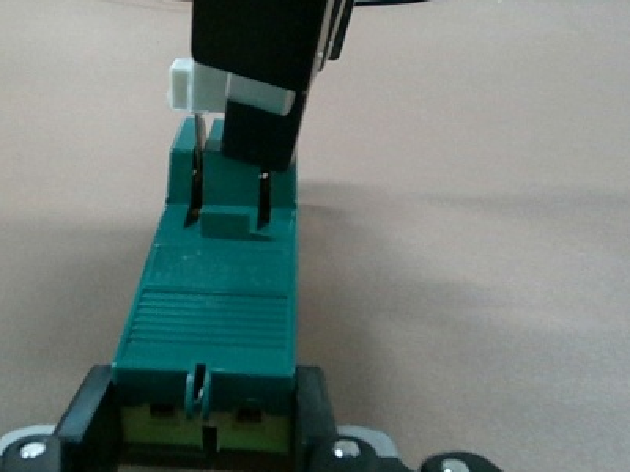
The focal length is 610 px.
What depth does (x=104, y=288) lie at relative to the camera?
20.8cm

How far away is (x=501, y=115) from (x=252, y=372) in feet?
0.810

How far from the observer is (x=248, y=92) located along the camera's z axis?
0.546 feet

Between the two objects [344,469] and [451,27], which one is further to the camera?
[451,27]

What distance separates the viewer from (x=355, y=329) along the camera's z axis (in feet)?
0.649

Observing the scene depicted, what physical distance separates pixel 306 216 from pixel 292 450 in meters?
0.112

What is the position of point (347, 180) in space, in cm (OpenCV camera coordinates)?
(1.4, -2.5, 27.6)

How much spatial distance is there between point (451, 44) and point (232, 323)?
34.7 centimetres

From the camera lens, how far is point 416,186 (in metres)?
0.273

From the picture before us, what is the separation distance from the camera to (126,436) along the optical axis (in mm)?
152

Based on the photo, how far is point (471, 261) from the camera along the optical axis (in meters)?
0.230

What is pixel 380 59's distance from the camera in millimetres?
411

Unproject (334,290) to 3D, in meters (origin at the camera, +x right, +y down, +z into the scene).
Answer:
(0.006, 0.018, 0.213)

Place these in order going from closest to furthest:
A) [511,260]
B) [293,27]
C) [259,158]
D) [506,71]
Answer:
1. [293,27]
2. [259,158]
3. [511,260]
4. [506,71]

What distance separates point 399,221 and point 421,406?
92 mm

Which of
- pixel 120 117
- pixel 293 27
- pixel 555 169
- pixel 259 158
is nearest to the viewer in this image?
pixel 293 27

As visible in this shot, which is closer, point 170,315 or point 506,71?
point 170,315

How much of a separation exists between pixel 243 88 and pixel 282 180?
0.037m

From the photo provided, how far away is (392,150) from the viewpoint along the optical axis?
0.301 metres

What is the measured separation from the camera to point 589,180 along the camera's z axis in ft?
0.928

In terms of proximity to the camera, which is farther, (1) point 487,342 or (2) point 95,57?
(2) point 95,57

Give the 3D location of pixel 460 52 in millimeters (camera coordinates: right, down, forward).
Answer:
(100, -127, 426)

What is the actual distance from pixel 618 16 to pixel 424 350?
1.422 ft
